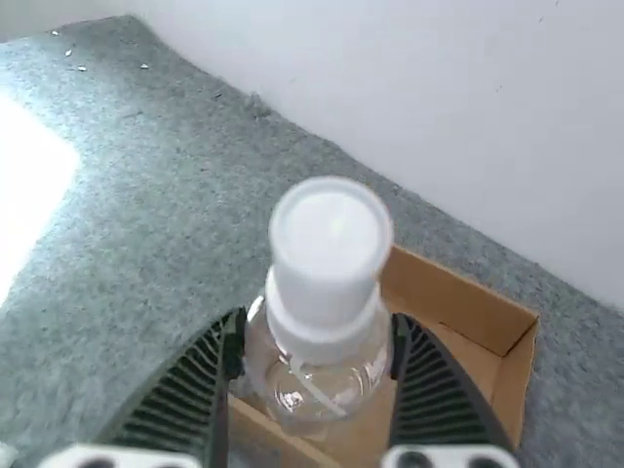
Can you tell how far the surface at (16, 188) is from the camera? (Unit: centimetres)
It's roughly 45.3 centimetres from the lens.

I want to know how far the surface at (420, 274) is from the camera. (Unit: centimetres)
Somewhere near 42.1 centimetres.

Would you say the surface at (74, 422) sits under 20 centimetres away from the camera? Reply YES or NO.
NO.

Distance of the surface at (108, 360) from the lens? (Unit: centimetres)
Depth: 34.9 centimetres.

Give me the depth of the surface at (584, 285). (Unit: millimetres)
Estimated at 524 millimetres.

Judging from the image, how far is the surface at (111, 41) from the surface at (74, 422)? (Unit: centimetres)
Roughly 58.6 centimetres in a straight line.

